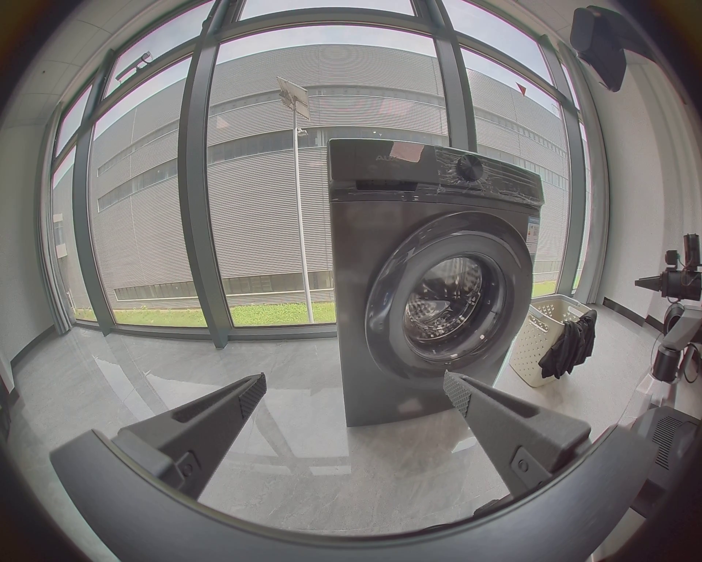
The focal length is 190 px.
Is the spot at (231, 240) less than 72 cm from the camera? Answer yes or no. no
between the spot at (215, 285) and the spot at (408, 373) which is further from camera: spot at (215, 285)
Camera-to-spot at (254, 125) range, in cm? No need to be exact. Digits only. 77
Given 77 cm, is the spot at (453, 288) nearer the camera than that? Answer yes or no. yes
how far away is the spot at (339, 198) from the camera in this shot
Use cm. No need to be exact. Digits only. 33
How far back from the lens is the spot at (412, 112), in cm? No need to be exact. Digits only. 81
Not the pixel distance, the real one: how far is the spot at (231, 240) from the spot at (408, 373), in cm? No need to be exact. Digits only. 108
